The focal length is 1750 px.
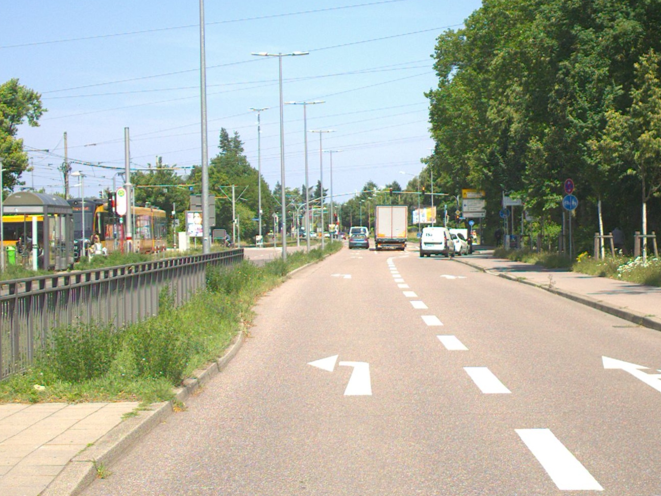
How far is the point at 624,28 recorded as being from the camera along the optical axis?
58.1 metres

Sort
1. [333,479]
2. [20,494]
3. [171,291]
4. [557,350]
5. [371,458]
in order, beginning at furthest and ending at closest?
[171,291] > [557,350] > [371,458] > [333,479] > [20,494]

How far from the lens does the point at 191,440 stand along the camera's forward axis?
1255 cm

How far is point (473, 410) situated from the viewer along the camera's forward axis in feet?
47.9

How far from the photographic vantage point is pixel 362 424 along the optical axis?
1353cm

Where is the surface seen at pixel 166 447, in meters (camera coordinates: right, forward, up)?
(-1.14, 12.16, -1.37)

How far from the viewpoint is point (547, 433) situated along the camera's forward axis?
12.9m

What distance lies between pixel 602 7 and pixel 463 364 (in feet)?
136

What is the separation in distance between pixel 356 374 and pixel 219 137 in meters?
23.5

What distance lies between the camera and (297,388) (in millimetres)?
16776

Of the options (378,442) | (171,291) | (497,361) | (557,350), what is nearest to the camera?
(378,442)

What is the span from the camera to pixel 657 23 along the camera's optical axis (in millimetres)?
58460

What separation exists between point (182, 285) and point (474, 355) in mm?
7097

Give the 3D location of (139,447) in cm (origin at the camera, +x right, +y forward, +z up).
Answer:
(-128, 1181, -133)

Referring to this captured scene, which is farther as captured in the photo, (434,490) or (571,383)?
(571,383)

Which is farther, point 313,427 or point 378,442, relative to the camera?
point 313,427

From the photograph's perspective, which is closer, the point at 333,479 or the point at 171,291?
the point at 333,479

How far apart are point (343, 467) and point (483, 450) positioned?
4.30ft

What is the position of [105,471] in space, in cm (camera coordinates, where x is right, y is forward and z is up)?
(-133, 1038, -131)

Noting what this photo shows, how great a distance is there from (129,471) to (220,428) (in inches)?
94.2

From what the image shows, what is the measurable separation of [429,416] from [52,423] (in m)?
3.15

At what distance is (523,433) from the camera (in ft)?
42.5

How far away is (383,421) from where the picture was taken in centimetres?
1375
